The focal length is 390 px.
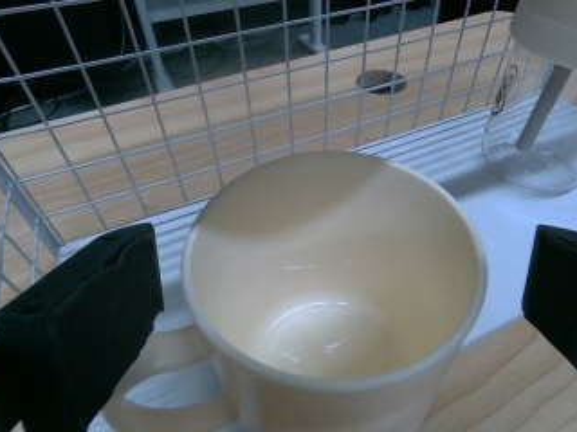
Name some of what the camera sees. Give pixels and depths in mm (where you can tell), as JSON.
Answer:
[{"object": "clear glass jar", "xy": [550, 135]}, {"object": "cream mug", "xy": [334, 288], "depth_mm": 171}]

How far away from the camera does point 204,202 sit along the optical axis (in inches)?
10.01

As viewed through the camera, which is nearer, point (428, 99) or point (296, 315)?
point (296, 315)

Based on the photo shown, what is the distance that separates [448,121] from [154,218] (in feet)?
0.75

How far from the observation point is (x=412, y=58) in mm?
407

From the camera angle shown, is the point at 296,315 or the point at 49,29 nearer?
the point at 296,315

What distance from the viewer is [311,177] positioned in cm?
14.0

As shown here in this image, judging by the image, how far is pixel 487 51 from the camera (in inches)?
16.27

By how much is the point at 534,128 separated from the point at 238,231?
0.594ft

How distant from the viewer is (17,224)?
26.9 centimetres

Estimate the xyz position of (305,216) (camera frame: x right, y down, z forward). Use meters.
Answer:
(0.007, 0.000, 0.151)

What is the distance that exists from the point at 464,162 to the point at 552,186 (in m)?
0.06

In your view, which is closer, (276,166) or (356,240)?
(276,166)

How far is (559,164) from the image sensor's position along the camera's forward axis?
0.726 ft

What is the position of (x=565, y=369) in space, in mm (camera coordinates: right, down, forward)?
(135, 75, 185)

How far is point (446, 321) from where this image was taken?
0.387 ft

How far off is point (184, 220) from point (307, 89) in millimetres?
195

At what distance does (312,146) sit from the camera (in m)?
0.30
